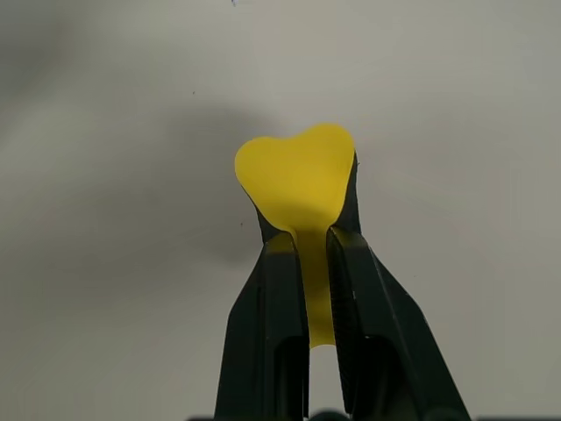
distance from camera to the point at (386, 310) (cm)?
6.6
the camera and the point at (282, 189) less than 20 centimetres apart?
yes
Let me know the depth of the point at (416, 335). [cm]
6.3
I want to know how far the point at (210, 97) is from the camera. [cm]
17.0
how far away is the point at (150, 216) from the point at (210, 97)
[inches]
2.5
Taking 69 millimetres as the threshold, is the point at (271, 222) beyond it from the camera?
yes
